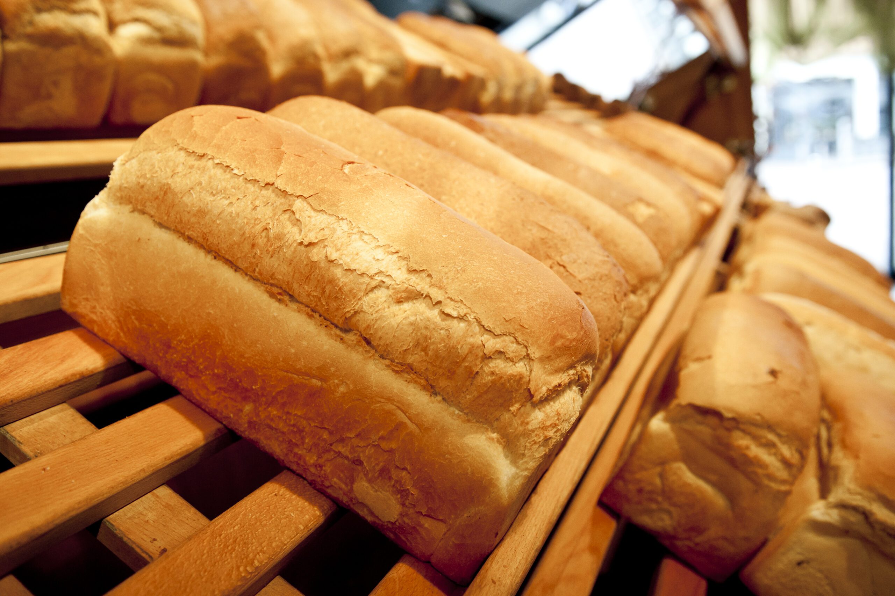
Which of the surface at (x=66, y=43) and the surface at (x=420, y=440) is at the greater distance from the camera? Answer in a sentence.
The surface at (x=66, y=43) lies farther out.

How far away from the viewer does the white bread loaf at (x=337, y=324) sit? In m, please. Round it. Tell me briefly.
0.29 m.

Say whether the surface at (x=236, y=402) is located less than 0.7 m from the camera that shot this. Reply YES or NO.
YES

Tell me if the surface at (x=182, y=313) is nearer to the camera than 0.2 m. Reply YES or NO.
NO

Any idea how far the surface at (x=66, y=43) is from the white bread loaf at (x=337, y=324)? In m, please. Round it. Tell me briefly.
Around 0.26 m, point to point.

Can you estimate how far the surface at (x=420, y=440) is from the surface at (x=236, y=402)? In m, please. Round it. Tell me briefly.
Around 0.10 m, point to point.

